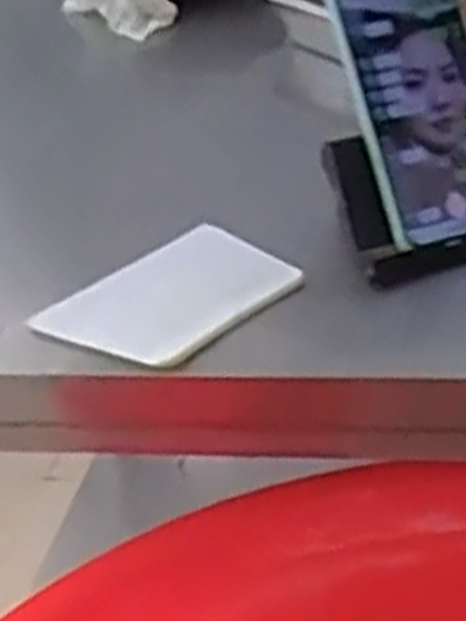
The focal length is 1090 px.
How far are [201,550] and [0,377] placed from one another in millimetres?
154

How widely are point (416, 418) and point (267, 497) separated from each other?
0.129m

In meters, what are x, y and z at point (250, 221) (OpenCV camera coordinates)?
(0.017, -0.081, 1.029)

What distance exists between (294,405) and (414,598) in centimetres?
19.0

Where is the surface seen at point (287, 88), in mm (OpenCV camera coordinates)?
(45, -180, 919)

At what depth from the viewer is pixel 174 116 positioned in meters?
1.013

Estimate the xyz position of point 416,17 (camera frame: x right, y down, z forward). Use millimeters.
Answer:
(101, -159, 614)

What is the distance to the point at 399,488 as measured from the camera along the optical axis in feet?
2.073

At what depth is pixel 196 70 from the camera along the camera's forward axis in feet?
3.217

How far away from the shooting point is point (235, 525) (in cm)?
62.8

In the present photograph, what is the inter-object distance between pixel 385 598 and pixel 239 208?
1.531ft

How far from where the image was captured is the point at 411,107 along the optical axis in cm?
61.1

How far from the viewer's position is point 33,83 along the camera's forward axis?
3.326ft

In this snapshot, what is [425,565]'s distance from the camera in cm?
65.0

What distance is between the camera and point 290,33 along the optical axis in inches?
35.16

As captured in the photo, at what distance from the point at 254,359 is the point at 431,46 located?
20.4cm

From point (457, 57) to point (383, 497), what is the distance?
0.253 m

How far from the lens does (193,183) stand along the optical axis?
1.039m
